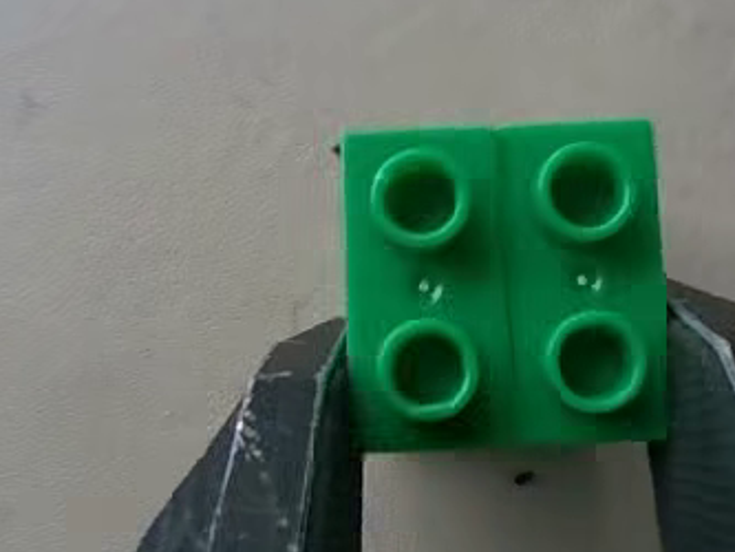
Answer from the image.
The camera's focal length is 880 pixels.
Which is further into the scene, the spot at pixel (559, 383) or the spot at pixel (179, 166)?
the spot at pixel (179, 166)
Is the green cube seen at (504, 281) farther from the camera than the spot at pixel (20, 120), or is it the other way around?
the spot at pixel (20, 120)
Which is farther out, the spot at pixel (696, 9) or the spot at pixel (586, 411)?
the spot at pixel (696, 9)
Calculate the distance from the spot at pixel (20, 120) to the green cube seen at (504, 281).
6.8 cm
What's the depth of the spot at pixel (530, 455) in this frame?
9.3 cm
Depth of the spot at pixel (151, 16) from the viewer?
11.6 cm
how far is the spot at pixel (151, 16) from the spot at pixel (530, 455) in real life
7.4 cm
